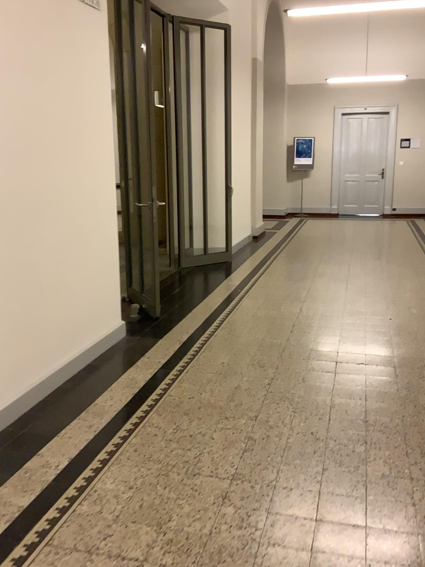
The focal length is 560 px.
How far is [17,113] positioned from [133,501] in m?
2.13

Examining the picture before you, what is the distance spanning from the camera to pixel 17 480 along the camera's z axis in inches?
104

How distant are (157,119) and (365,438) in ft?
10.5

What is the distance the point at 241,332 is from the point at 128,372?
44.1 inches

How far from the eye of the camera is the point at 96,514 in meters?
2.39

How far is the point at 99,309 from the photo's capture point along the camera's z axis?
4.36m

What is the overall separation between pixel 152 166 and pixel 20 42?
1848 millimetres

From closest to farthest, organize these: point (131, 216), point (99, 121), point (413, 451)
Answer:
point (413, 451), point (99, 121), point (131, 216)

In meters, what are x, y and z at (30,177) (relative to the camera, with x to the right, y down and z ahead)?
(-1.06, -0.62, 3.29)

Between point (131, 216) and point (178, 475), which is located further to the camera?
point (131, 216)

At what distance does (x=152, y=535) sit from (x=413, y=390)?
6.52 ft

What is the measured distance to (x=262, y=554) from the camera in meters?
2.15

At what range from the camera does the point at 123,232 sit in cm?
458

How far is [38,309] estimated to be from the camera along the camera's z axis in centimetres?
345

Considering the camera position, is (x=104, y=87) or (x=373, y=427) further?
(x=104, y=87)

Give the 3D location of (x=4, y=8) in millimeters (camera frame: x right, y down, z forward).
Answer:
(-1103, -1459, 2950)

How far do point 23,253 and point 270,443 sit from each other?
1.74m

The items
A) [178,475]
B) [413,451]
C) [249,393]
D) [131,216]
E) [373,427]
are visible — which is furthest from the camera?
[131,216]

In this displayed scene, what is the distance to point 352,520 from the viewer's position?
234 cm

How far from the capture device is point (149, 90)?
4672 millimetres

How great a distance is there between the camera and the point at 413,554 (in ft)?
7.01

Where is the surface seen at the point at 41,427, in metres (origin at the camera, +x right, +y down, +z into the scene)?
(-0.93, 0.78, 3.11)

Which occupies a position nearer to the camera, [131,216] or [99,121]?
[99,121]
